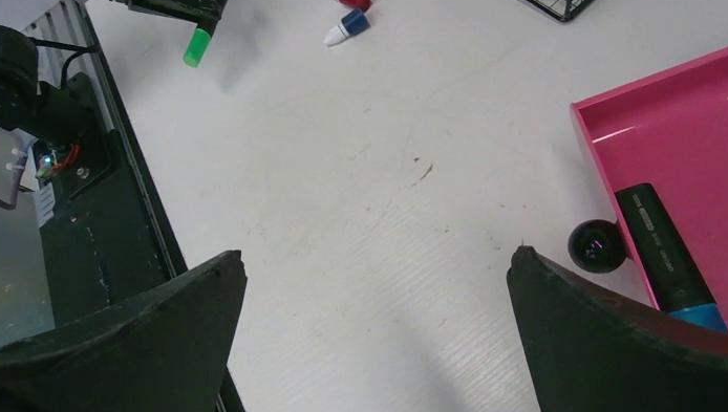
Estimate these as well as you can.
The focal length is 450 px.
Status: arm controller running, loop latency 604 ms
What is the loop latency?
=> 604 ms
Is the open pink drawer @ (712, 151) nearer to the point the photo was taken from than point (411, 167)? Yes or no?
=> Yes
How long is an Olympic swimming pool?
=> An Olympic swimming pool is 50 metres long.
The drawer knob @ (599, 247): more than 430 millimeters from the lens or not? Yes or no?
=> No
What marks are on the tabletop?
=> small dark scuffs and scratches
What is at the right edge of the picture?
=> It is a pink plastic drawer or tray with a round black knob.
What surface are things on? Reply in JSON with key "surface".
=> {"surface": "white tabletop"}
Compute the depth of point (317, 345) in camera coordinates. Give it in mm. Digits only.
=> 361
